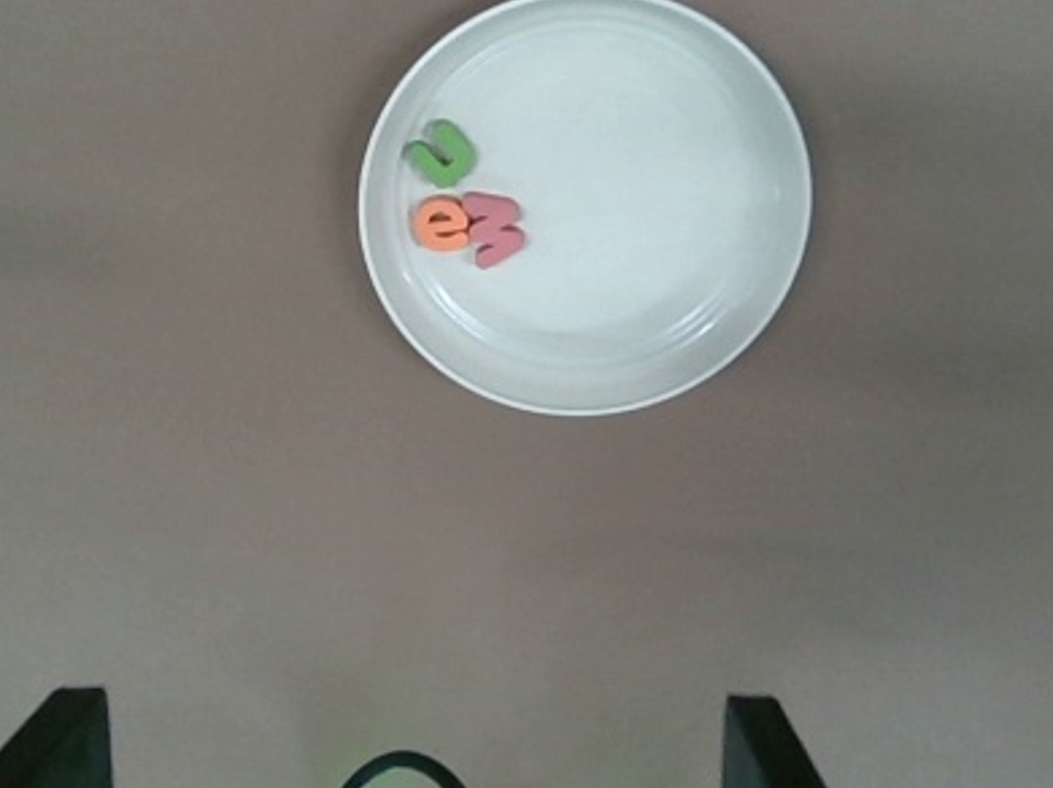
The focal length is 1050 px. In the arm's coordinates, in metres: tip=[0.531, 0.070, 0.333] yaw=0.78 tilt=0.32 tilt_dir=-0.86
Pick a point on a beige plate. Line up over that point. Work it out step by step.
Beige plate: at (652, 228)
Going straight down, the gripper lands at: (478, 153)
Offset right in the picture ≈ 0.079 m
Offset up in the picture ≈ -0.036 m
Picture right, in the arm's axes = (cos(yaw), sin(yaw)) = (cos(0.78), sin(0.78)) = (0.711, 0.703)
Picture up, in the arm's axes = (-sin(yaw), cos(yaw)) = (-0.703, 0.711)
Move = offset right × picture right + offset up × picture up = 0.079 × (0.711, 0.703) + (-0.036) × (-0.703, 0.711) = (0.081, 0.030) m
Goal = tip + move = (0.531, 0.070) + (0.081, 0.030) = (0.612, 0.100) m
Length of the move = √(0.081² + 0.030²) = 0.086 m
Lined up to begin with (within 0.02 m)? 0.086 ≥ 0.02, so no
